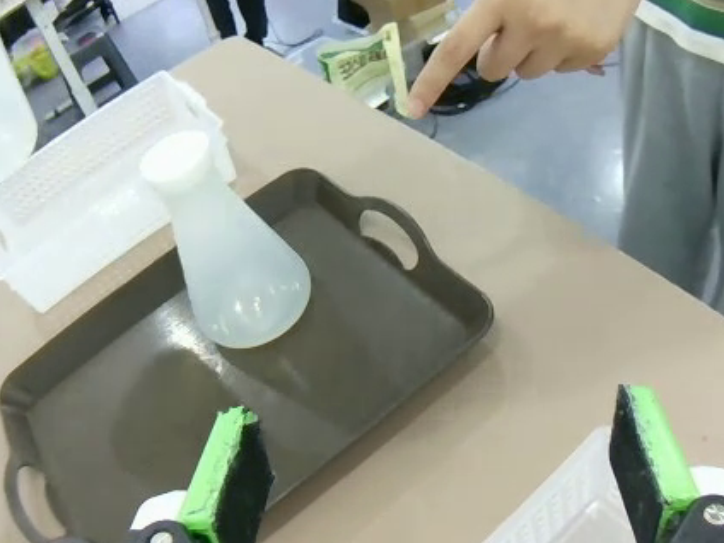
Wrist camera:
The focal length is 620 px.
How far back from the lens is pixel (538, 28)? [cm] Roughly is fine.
32 centimeters.

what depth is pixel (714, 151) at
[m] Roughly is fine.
0.73 meters.

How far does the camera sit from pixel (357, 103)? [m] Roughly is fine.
0.72 meters.

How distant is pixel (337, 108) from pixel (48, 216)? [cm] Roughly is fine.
40 centimeters.

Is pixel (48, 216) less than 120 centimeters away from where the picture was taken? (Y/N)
Y.

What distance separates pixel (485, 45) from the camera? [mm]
348 millimeters.

